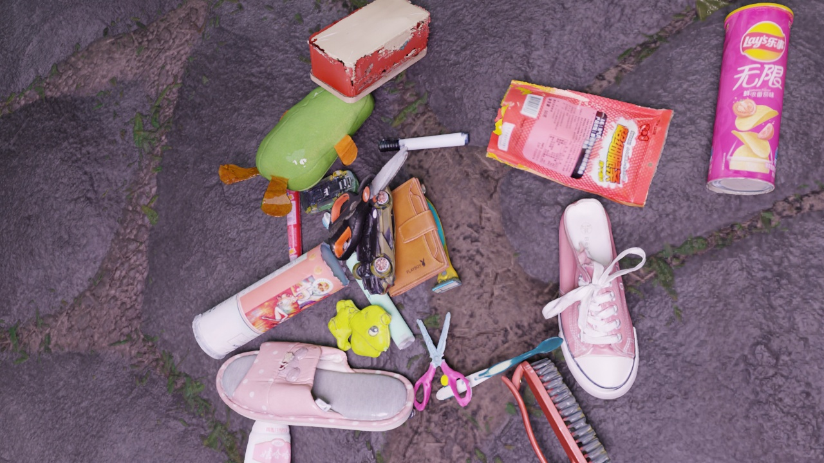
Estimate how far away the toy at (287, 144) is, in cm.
82.3
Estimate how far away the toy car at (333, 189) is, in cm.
84.2
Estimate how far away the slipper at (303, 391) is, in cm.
76.4
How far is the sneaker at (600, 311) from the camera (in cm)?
68.8
